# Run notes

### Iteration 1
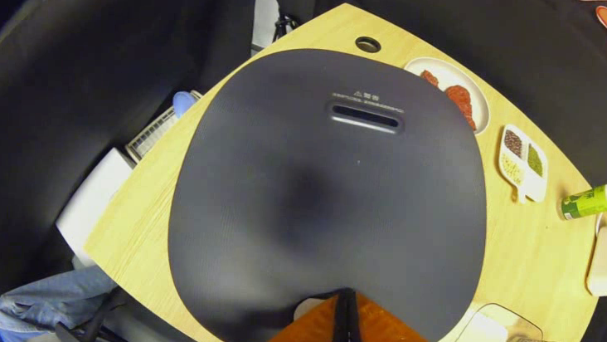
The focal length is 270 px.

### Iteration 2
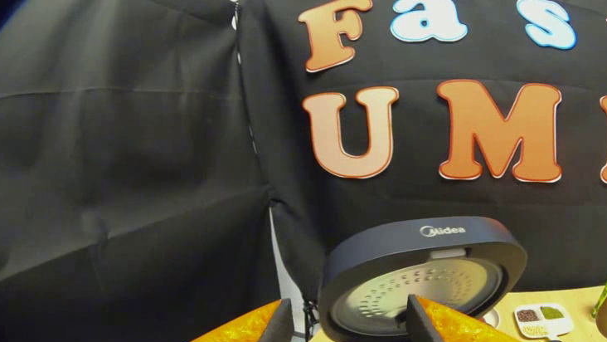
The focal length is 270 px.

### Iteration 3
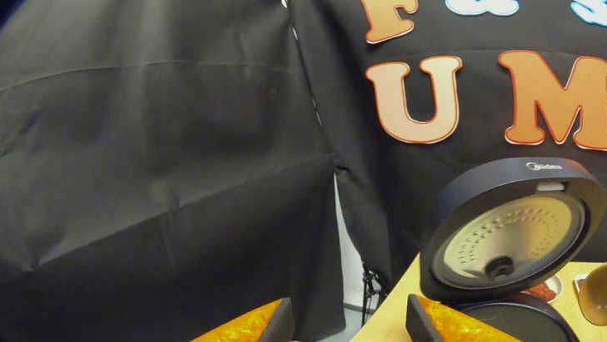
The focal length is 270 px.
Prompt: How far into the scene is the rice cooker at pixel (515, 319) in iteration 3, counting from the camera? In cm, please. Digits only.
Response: 22.1

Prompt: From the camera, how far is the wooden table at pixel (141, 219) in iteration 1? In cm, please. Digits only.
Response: 32.2

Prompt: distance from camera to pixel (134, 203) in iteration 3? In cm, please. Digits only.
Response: 47.3

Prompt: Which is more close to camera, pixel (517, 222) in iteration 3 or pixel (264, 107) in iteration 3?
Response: pixel (517, 222) in iteration 3

